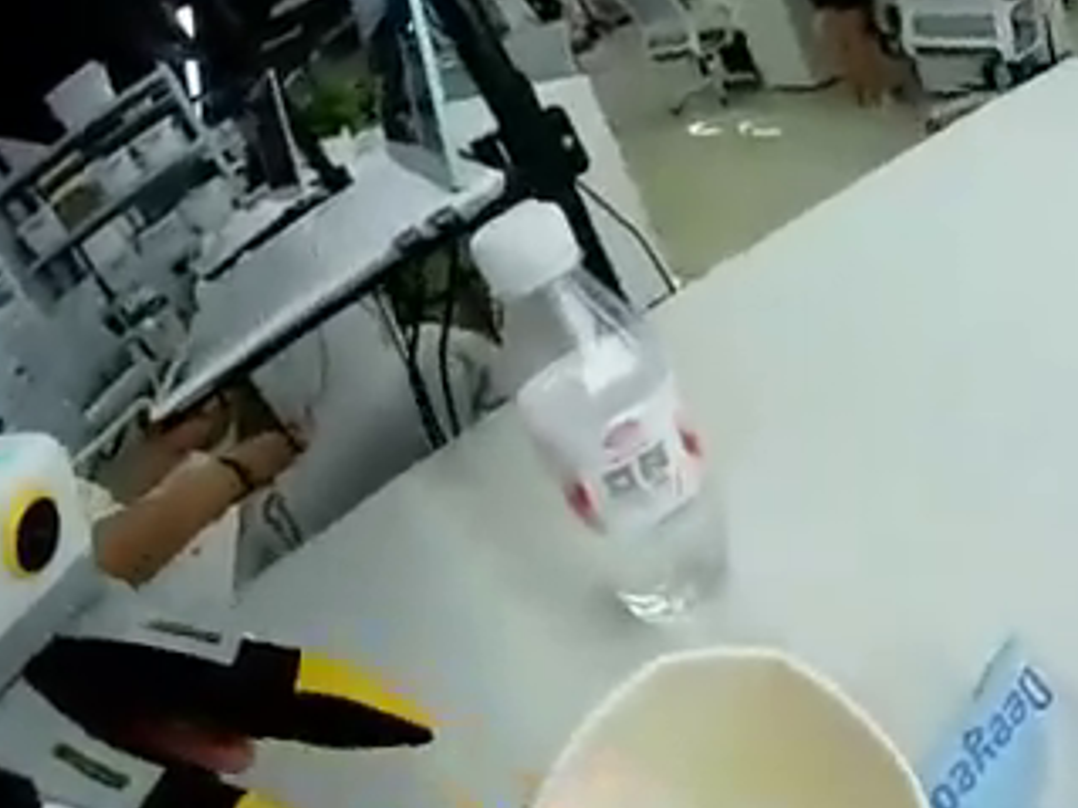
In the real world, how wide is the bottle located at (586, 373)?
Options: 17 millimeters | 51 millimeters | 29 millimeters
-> 51 millimeters
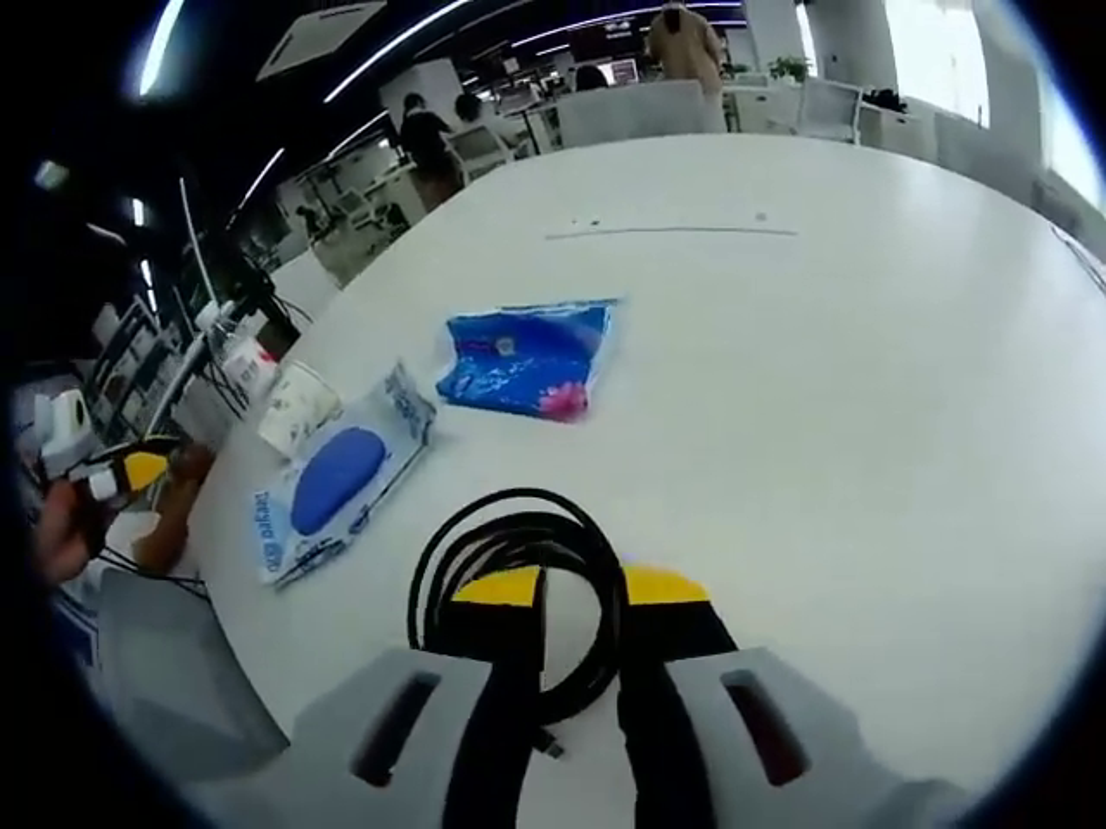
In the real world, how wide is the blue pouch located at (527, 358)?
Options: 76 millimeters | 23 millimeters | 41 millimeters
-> 76 millimeters
